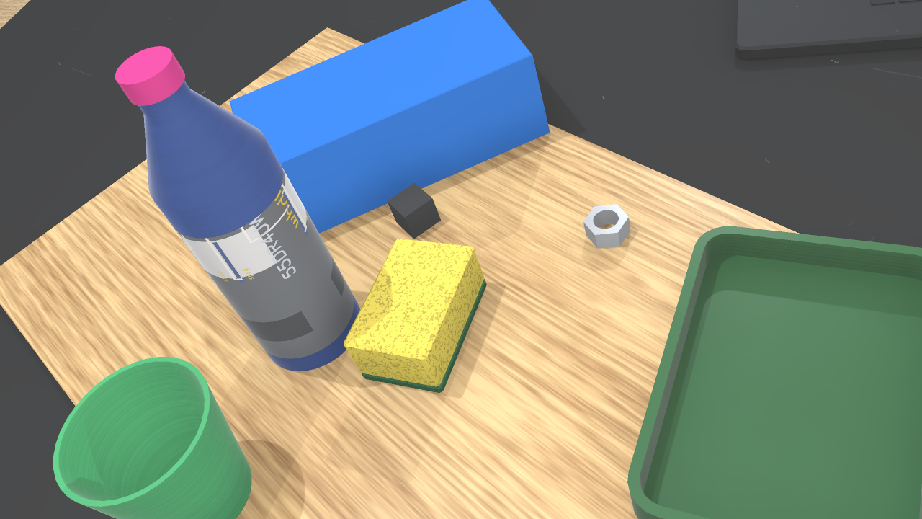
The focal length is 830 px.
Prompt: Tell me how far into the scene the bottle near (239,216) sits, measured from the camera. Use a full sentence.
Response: The depth of the bottle near (239,216) is 44.0 centimetres.

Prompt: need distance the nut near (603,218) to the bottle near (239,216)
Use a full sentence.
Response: A straight line from the nut near (603,218) to the bottle near (239,216) would be 24.2 centimetres long.

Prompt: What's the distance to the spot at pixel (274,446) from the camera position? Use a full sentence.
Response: Relative to the camera, the spot at pixel (274,446) sits at a depth of 50.8 centimetres.

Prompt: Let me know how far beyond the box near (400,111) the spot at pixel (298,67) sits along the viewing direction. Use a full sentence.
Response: Relative to the box near (400,111), the spot at pixel (298,67) is further back by 21.0 centimetres.

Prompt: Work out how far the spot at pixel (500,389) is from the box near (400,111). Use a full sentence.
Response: The estimated distance from the box near (400,111) to the spot at pixel (500,389) is 20.9 centimetres.

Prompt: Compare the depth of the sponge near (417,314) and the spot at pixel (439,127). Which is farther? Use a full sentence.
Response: Measured from the camera, the farther of the sponge near (417,314) and the spot at pixel (439,127) is the spot at pixel (439,127).

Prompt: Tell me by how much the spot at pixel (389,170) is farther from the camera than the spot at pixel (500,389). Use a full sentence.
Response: With the spot at pixel (500,389) set to zero depth, the spot at pixel (389,170) sits at 11.3 centimetres.

